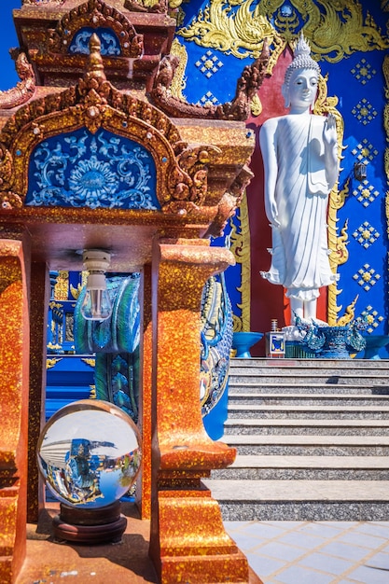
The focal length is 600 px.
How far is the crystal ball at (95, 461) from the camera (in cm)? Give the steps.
Opposite edges: (88, 399), (88, 509)
Real size ≈ 29.1 cm
Size in pixels = 509 - 399 = 110 px
Depth = focal length * real size / size in pixels = 600 * 29.1 / 110 = 158.7 cm
